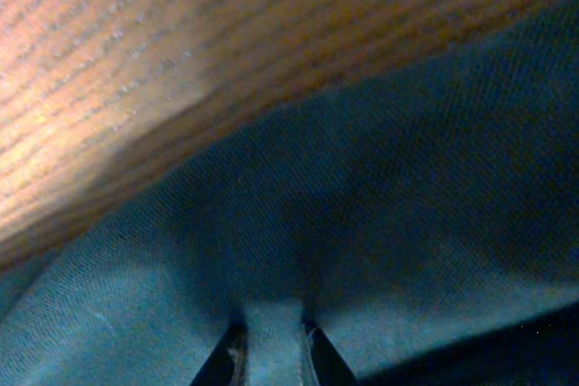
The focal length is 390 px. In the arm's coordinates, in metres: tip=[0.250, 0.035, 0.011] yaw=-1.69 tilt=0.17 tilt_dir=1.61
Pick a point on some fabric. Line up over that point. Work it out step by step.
Fabric: at (424, 207)
Where the gripper would land: (278, 320)
Error right in the image: about 0.033 m
Error up in the image: about 0.034 m
Image right, in the arm's axes = (cos(yaw), sin(yaw)) = (cos(-1.69), sin(-1.69)) = (-0.119, -0.993)
Image up, in the arm's axes = (-sin(yaw), cos(yaw)) = (0.993, -0.119)
Move = error right * image right + error up * image up = 0.033 * (-0.119, -0.993) + 0.034 * (0.993, -0.119) = (0.030, -0.037) m
Goal = tip + move = (0.250, 0.035) + (0.030, -0.037) = (0.280, -0.002) m
Length of the move = sqrt(0.030^2 + (-0.037)^2) = 0.048 m
Lined up before the move (within 0.02 m)? 0.048 >= 0.02, so no
